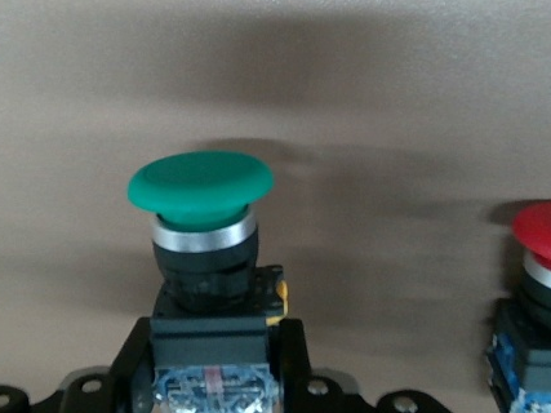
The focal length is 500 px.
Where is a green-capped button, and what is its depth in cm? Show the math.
Position in the image: (201, 191)
Opposite edges: (128, 191), (267, 191)
Size in pixels = 267 − 128 = 139 px
Actual size ≈ 3.7 cm
Depth = focal length × actual size ÷ size in pixels = 500 × 3.7 ÷ 139 = 13.3 cm
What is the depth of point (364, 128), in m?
0.172
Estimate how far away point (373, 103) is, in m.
0.169
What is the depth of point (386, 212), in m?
0.179
